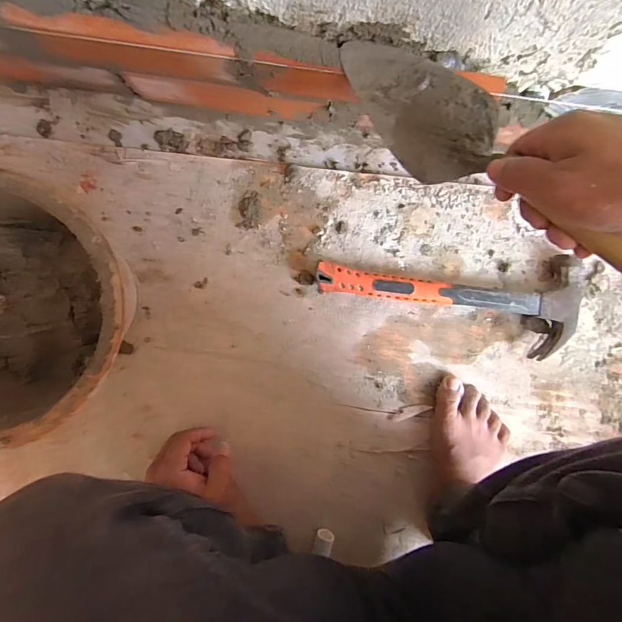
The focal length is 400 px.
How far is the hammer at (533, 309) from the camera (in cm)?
48.5
